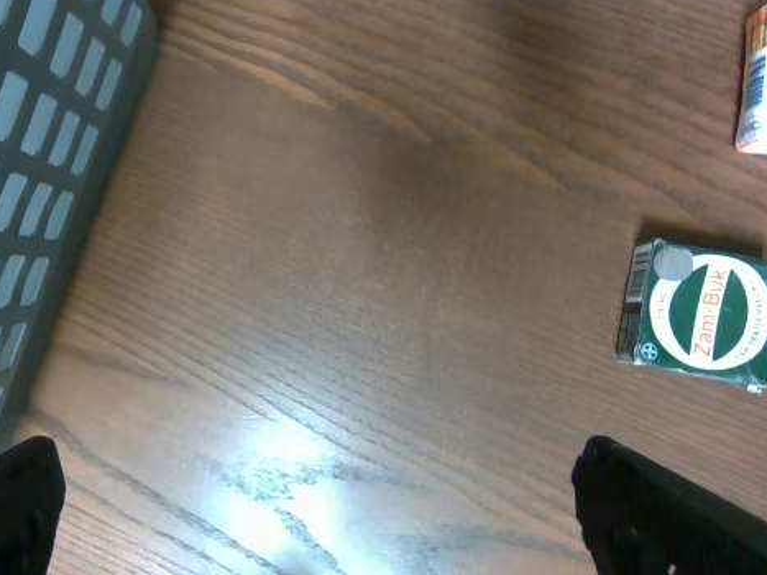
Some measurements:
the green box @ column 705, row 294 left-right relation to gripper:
right
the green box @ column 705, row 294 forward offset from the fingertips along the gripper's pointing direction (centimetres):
15.8
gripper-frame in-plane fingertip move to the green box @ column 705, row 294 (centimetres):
right: 19.2; down: 4.7
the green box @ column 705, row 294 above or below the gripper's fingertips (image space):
above
